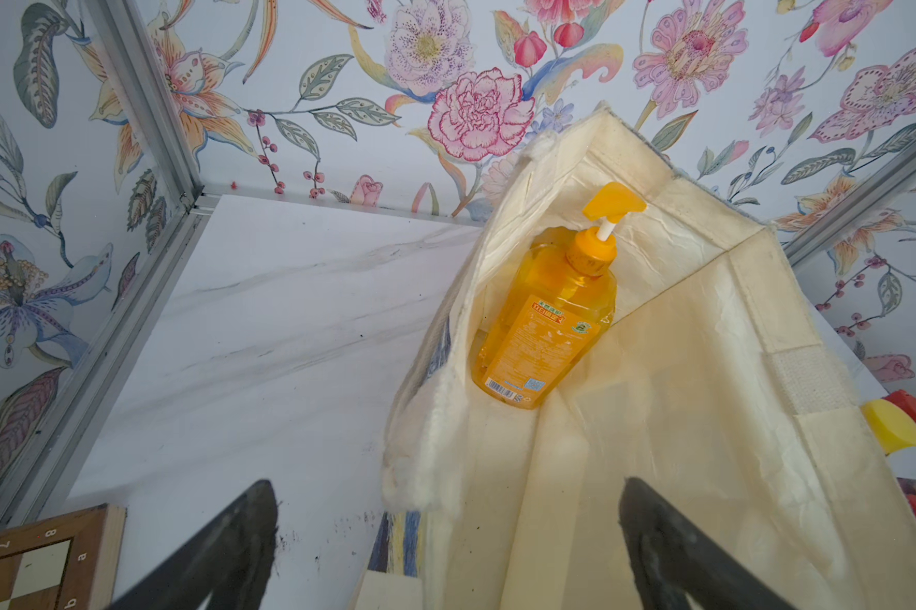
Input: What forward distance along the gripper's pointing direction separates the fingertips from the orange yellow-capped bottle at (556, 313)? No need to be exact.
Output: 19 cm
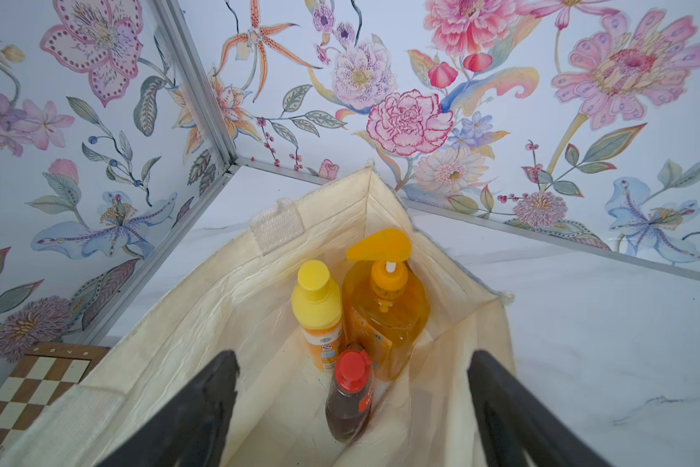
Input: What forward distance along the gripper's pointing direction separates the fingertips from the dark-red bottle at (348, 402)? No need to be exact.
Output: 9 cm
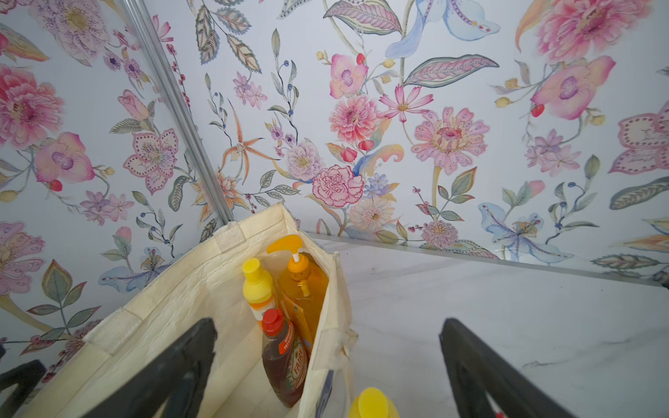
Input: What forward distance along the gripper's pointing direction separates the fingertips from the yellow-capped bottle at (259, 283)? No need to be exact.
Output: 21 cm
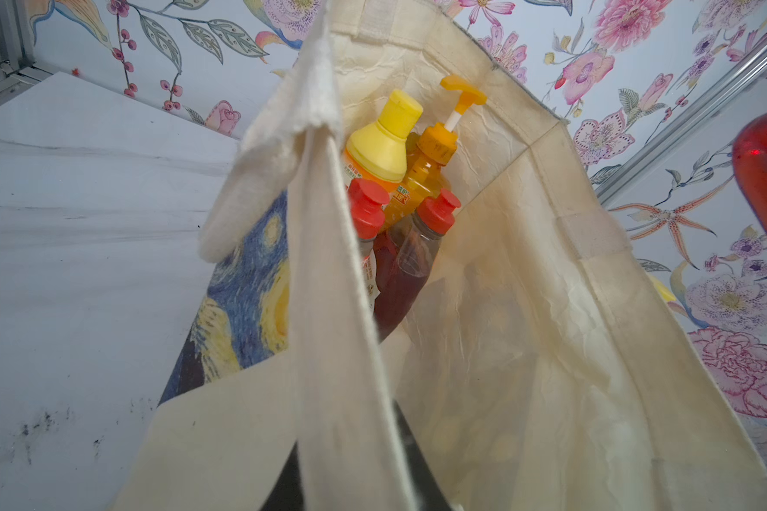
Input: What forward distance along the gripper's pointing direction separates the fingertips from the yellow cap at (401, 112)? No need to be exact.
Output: 16 cm
